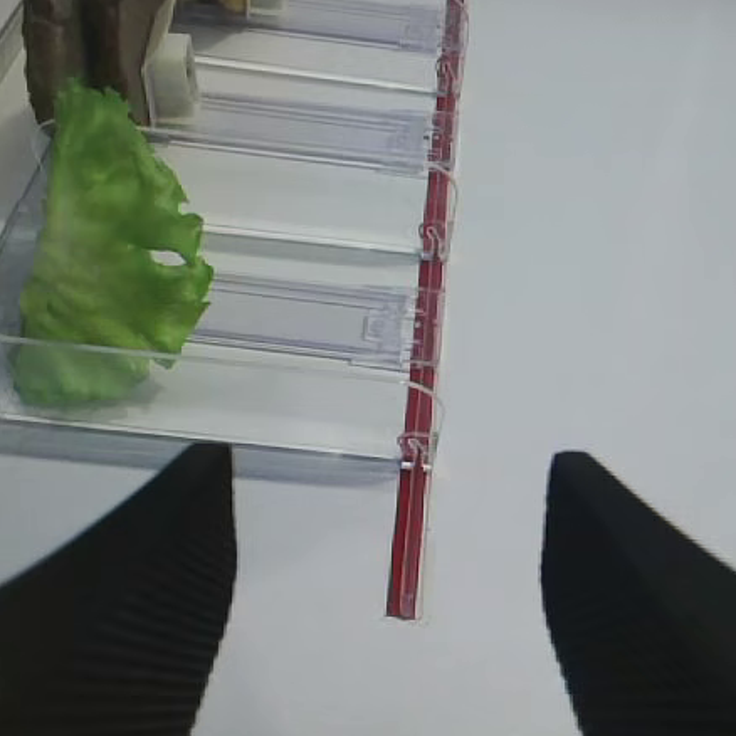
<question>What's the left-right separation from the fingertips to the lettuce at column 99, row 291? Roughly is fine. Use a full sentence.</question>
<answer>Centering the tool tip on the lettuce at column 99, row 291 calls for a sideways translation of 4 in to the left.</answer>
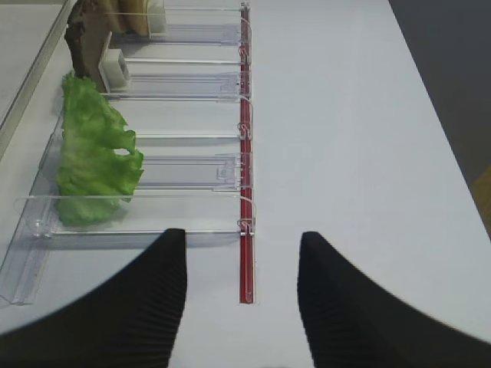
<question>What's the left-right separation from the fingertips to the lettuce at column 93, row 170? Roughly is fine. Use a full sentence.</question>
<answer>Centering the tool tip on the lettuce at column 93, row 170 calls for a sideways translation of 5 in to the left.</answer>
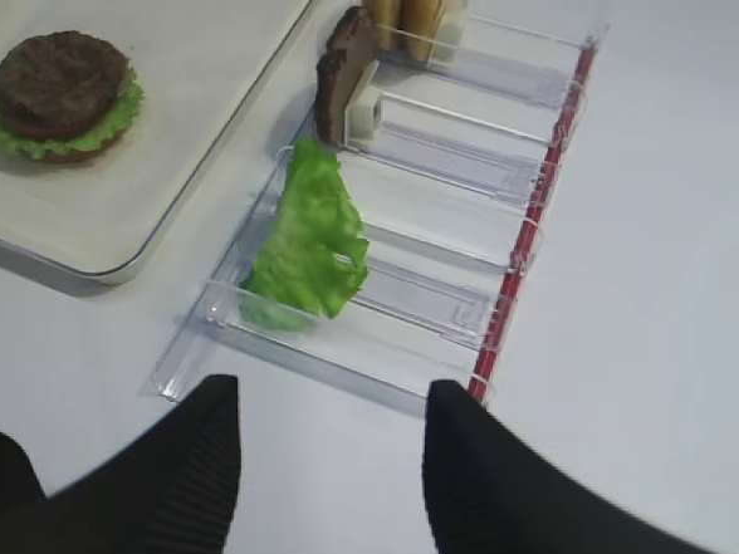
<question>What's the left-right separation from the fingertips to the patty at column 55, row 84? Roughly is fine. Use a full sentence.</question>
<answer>Centering the tool tip on the patty at column 55, row 84 calls for a sideways translation of 8 in to the left.</answer>
